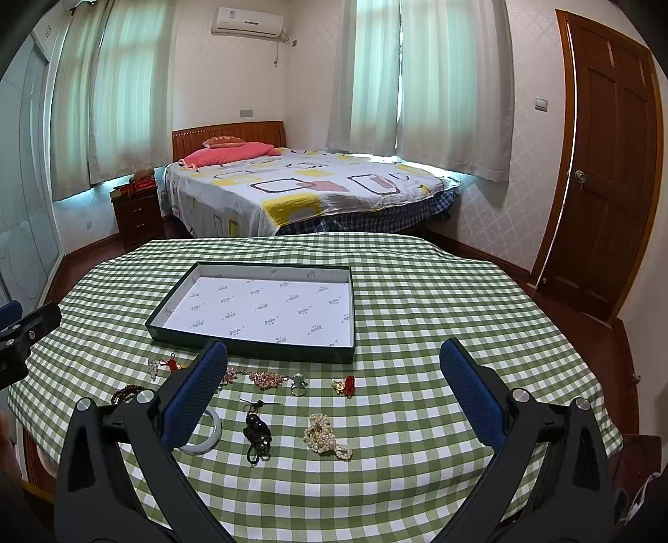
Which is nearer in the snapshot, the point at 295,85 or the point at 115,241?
the point at 115,241

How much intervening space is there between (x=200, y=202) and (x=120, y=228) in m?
1.273

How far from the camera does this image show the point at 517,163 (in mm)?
1264

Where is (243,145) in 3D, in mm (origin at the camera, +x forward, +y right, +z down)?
(2181, -879, -1196)

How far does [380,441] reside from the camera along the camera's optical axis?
9.38 inches

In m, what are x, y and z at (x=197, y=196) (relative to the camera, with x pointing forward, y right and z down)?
(1.240, -0.755, -0.406)

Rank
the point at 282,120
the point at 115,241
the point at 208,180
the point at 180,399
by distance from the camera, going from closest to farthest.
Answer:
1. the point at 180,399
2. the point at 208,180
3. the point at 115,241
4. the point at 282,120

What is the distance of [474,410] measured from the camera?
0.241ft

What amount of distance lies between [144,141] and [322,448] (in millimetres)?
2740

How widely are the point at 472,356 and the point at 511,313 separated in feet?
0.588

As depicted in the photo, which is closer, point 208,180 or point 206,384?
point 206,384

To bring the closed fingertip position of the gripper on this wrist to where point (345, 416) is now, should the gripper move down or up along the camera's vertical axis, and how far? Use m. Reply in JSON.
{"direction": "down", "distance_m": 0.136}

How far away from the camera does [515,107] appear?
110.2cm

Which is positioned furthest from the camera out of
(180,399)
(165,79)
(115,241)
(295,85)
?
(295,85)

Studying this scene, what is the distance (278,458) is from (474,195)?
6.131ft

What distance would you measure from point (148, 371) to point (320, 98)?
274.9 centimetres

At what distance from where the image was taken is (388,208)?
3.856 ft

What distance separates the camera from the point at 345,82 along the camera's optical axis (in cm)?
184.8

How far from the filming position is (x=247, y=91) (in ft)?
7.640

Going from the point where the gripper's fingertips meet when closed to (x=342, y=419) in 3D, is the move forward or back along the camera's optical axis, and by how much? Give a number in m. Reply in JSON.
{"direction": "forward", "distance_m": 0.136}

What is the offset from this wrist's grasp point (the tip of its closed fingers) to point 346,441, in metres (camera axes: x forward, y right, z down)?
(0.110, 0.012, 0.153)

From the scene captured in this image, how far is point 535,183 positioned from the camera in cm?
122.0

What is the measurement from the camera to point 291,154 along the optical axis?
2.310 m

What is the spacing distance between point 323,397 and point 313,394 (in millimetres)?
13

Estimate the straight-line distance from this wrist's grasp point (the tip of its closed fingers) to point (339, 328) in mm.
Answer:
278

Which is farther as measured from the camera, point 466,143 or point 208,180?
point 466,143

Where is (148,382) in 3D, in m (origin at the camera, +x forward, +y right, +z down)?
(0.271, -0.267, 0.162)
